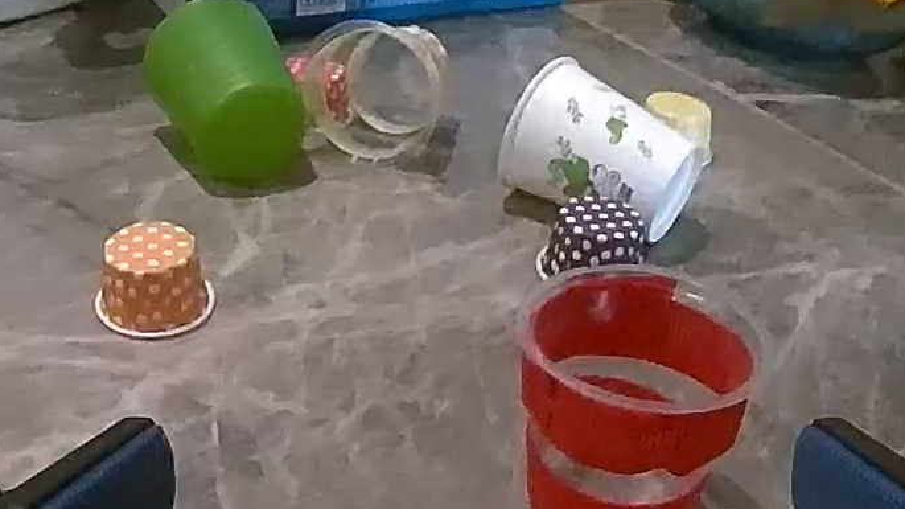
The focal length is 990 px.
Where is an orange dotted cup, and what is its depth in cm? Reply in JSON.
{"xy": [153, 294], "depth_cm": 36.1}
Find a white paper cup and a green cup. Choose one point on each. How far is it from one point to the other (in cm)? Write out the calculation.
White paper cup: at (572, 139), depth ≈ 44.9 cm
Green cup: at (213, 61), depth ≈ 46.2 cm
Offset across the image ≈ 17.6 cm
Depth offset = 46.2 - 44.9 = 1.3 cm
Total distance = √(offset across the image² + depth offset²) = √(17.6² + 1.3²) = 17.6 cm
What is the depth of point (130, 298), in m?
0.36
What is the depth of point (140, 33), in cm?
63.5
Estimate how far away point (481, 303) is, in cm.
41.3
